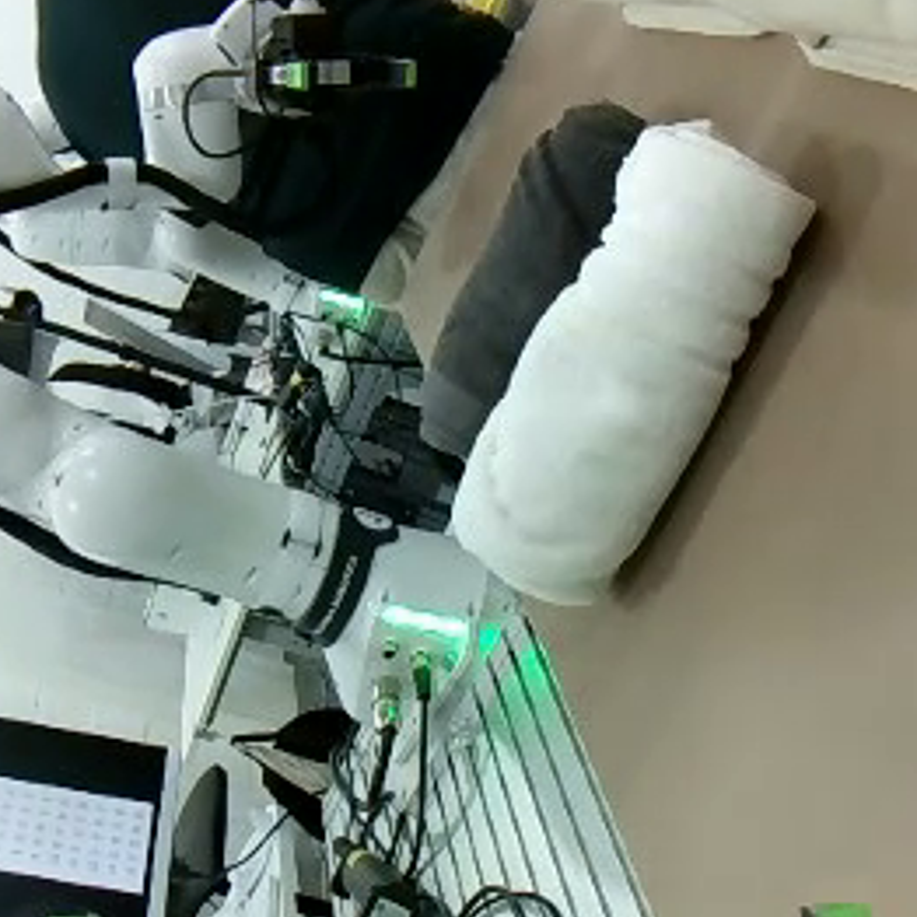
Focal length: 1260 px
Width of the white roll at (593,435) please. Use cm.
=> 8.2
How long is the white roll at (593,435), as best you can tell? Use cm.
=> 20.7
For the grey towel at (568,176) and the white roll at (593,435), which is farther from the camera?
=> grey towel
